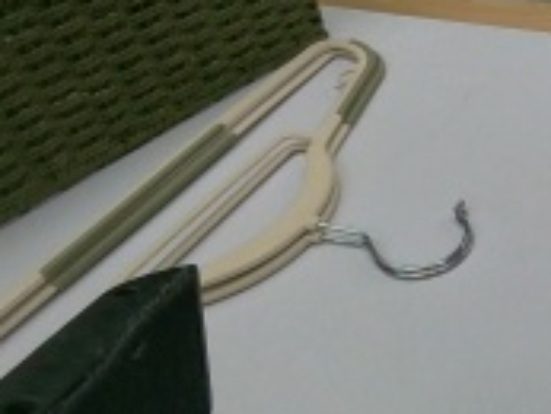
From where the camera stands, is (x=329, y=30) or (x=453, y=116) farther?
(x=329, y=30)

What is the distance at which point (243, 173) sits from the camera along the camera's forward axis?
41.6cm

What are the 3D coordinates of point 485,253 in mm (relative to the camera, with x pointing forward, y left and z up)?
(295, -93, -20)

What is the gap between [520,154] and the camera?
350mm

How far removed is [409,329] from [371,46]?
0.308 m

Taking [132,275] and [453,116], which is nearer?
[132,275]

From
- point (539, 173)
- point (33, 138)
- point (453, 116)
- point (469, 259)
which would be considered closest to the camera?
point (469, 259)

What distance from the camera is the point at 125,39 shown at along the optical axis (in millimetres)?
478

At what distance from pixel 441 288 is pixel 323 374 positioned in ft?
0.205

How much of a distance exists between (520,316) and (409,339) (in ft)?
0.148

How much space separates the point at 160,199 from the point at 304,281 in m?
0.132

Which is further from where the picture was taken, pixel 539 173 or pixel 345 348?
pixel 539 173

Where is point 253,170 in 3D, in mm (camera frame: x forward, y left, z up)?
(420, 11, 21)

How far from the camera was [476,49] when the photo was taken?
472mm

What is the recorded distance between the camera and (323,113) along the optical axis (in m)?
0.462

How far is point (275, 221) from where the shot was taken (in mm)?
368

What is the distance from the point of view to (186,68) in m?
0.504

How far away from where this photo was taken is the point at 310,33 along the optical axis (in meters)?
0.553

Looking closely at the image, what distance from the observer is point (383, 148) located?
0.398 meters

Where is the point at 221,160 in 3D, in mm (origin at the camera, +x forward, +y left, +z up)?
(450, 31, 28)

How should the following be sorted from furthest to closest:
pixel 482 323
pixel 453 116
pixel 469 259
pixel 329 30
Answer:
pixel 329 30 > pixel 453 116 > pixel 469 259 > pixel 482 323

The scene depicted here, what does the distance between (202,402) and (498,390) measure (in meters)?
0.168

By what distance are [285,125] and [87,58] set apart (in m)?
0.125
